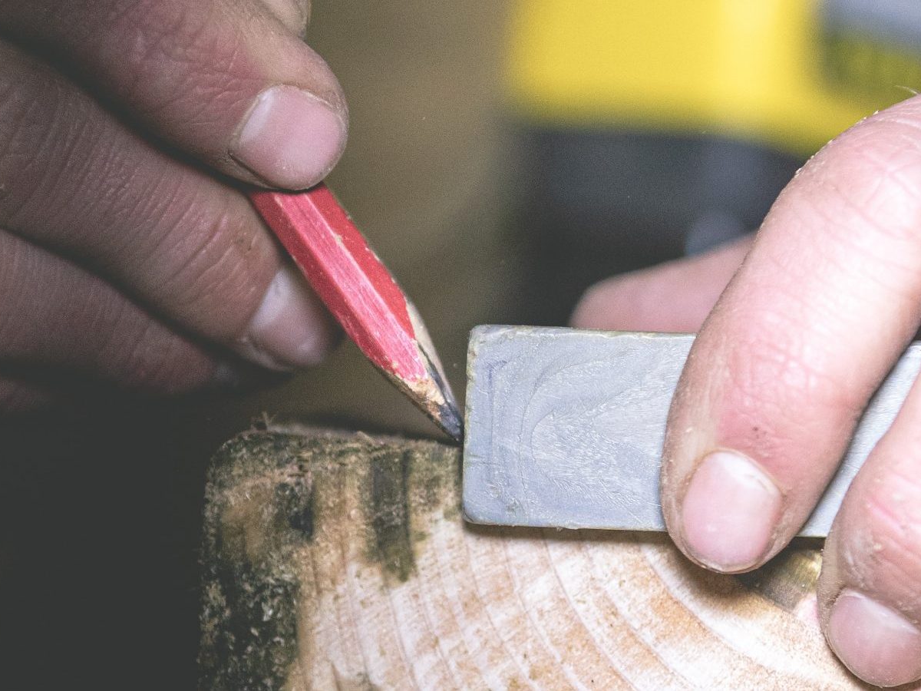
In this picture, how far from the camera is the red pencil?
[1] 66cm
[2] 32cm
[3] 15cm
[3] 15cm

